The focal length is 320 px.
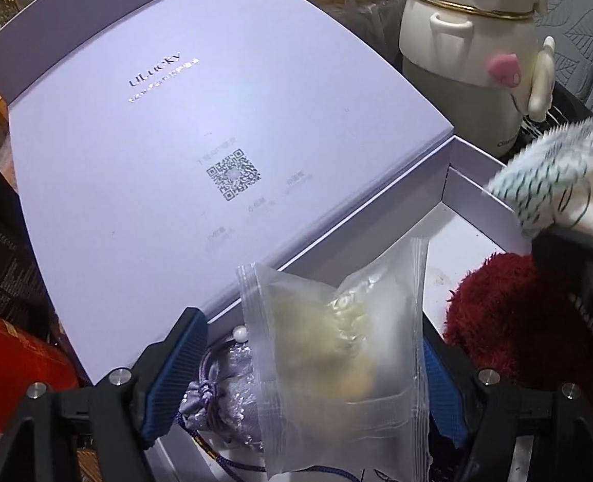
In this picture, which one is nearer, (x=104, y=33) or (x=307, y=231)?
(x=307, y=231)

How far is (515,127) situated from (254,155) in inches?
6.69

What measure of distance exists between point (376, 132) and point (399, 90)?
0.112ft

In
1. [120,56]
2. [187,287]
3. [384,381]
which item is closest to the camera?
[384,381]

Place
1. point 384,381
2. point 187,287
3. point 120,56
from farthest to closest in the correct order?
point 120,56 > point 187,287 > point 384,381

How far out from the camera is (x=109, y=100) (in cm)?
14.5

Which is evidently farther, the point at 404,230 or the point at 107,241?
the point at 404,230

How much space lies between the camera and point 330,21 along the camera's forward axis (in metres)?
0.162

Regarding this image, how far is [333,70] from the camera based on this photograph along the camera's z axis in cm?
15.2

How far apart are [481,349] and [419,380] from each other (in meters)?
0.045

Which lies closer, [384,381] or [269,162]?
[384,381]

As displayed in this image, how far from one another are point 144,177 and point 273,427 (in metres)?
0.120

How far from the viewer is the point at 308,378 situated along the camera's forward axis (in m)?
0.100

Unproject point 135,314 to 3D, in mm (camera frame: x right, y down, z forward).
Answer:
(-69, 32, 121)

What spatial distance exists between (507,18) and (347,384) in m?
0.190

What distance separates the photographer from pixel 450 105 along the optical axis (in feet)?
0.530

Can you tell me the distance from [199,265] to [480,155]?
0.485 feet

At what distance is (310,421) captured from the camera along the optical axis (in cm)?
9.6

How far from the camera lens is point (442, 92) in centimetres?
15.9

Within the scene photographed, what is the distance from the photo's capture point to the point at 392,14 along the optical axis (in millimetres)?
225

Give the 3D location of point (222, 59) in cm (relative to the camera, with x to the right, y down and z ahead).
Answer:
(-4.2, -10.1, 15.2)

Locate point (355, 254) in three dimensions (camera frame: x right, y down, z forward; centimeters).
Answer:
(3.0, 0.7, 15.8)

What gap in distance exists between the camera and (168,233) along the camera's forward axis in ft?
0.425
